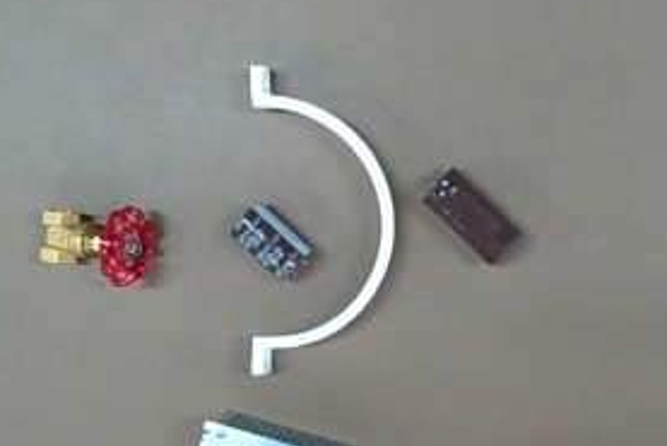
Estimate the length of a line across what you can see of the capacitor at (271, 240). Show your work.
True size ≈ 5.0 cm
Edges: (245, 214), (300, 269)
Apparent size = √((300 - 245)² + (269 - 214)²) = 78 px
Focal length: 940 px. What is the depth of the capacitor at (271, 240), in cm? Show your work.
Distance from the camera = focal length · true size / apparent size = 940 · 5.0 / 78 = 60.3 cm
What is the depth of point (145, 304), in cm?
64.0
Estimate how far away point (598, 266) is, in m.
0.614
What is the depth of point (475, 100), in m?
0.601
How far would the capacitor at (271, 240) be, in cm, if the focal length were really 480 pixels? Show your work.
Distance from the camera = focal length · true size / apparent size = 480 · 5.0 / 78 = 30.8 cm
